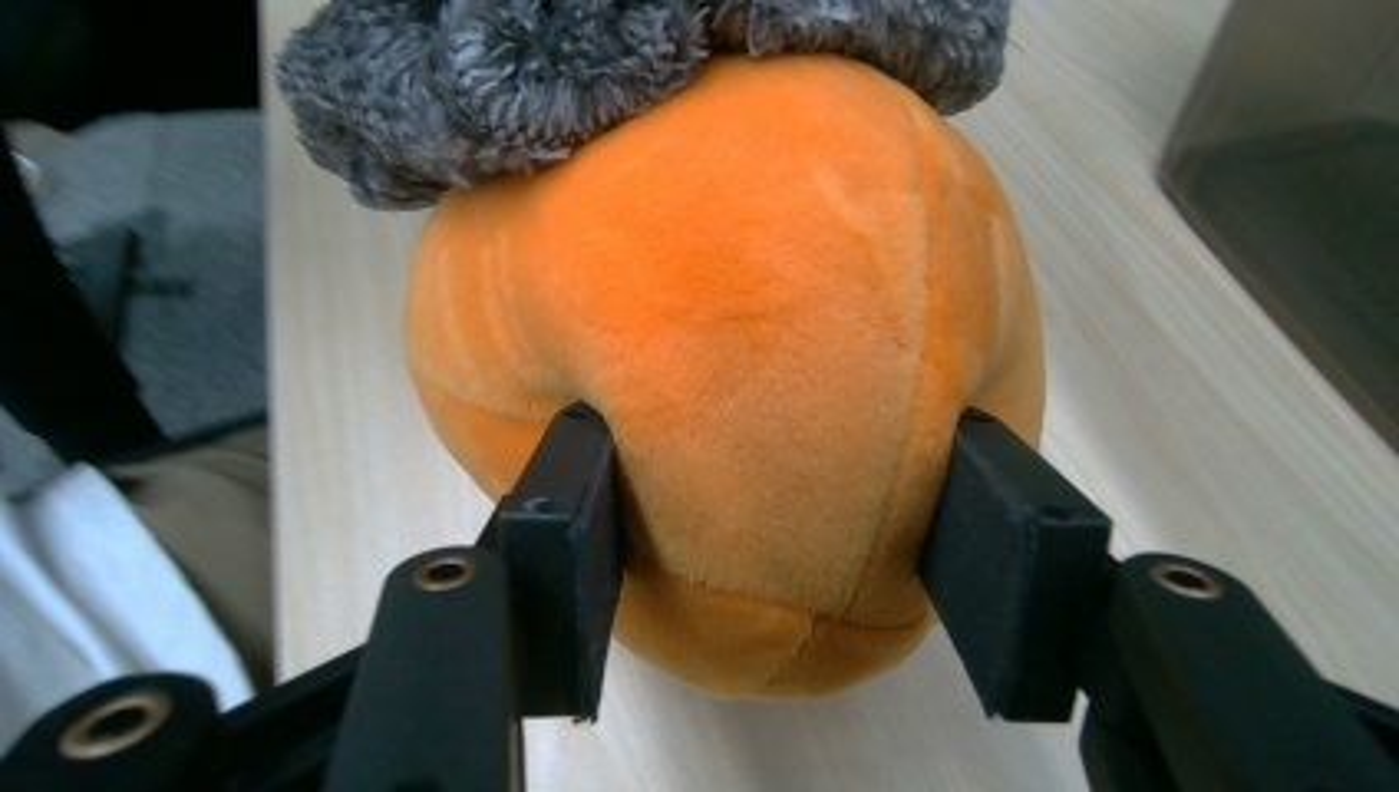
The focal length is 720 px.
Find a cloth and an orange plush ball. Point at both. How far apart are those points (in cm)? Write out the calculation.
Cloth: at (103, 615), depth: about 26.0 cm
Orange plush ball: at (750, 282), depth: about 8.3 cm
Offset across the image: about 24.2 cm
Depth offset = 26.0 - 8.3 = 17.7 cm
Total distance = sqrt(offset across the image^2 + depth offset^2) = sqrt(24.2^2 + 17.7^2) = 30.0 cm
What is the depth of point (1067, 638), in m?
0.071
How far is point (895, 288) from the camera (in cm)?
8.2
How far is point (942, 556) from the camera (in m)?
0.086
